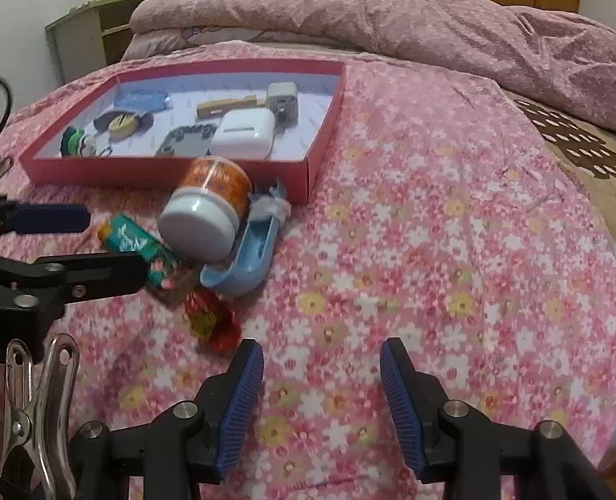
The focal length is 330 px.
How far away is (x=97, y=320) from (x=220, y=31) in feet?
2.691

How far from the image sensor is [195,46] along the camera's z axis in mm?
725

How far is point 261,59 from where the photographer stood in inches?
11.35

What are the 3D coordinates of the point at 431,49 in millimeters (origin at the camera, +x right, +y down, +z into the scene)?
(238, -403, 534)

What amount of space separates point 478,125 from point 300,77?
187 mm

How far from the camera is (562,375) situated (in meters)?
0.115

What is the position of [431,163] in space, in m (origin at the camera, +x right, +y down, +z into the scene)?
(0.080, -0.057, 0.200)

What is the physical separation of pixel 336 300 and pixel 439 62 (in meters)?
0.605

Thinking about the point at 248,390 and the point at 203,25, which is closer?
the point at 248,390

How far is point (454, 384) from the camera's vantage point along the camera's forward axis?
118 millimetres

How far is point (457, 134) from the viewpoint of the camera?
24.9cm

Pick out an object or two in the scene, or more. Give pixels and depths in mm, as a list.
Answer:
- crumpled pink blanket (431,21): 543 mm

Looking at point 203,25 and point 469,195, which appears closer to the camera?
point 469,195

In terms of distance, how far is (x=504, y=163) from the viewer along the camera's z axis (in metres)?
0.224

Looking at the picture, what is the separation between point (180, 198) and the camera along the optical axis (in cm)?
15.3

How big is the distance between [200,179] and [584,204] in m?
0.265

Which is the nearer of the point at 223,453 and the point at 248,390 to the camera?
the point at 223,453

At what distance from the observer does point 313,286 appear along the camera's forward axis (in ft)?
0.523
